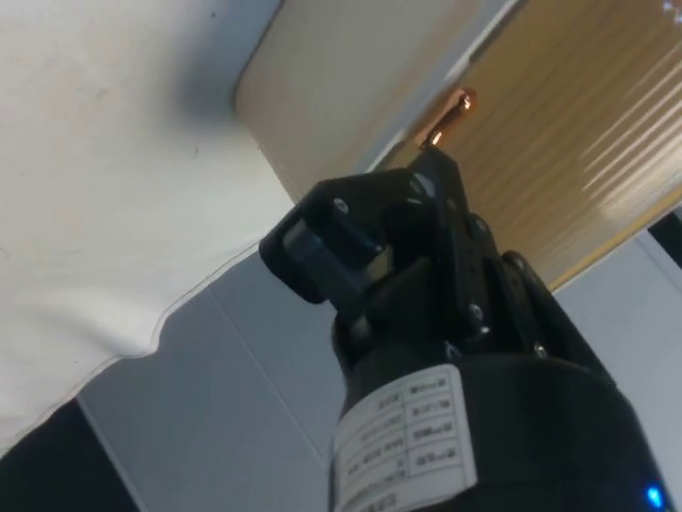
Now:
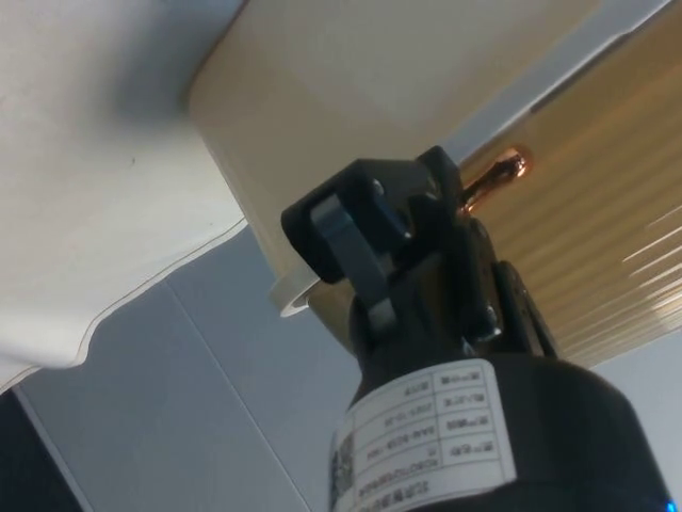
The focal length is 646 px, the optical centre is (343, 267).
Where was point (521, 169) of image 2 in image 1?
[467, 103]
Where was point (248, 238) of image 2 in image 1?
hidden
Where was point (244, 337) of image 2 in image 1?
[295, 356]
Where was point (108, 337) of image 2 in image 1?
[172, 361]
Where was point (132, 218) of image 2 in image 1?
[195, 207]
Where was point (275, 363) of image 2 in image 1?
[325, 379]
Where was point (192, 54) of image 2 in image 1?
[238, 61]
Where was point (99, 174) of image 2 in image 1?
[171, 161]
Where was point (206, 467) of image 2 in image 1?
[264, 481]
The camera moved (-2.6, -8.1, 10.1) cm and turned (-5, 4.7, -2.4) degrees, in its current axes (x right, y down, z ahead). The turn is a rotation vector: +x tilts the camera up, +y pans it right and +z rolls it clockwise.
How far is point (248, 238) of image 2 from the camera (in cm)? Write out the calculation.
Same point in image 1: hidden, so can't triangulate
Estimated depth ≈ 134.3 cm
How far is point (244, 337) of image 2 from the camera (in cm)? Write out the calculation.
Same point in image 1: (295, 356)
Lens distortion: small
Without the rotation = (295, 356) rotated by (5, -4.7, 2.4) degrees = (239, 296)
Disparity in y = 296 − 337 = -41 px
Pixels from centre = 296 − 267 = 29 px
Depth = (focal length × move down − pixels from centre × move ahead) ÷ disparity = (646 × (-8.1) − 29 × 10.1) ÷ (-41) = (-5232.6 − 292.9) ÷ (-41) = -5525.5 ÷ (-41) = 134.8 cm
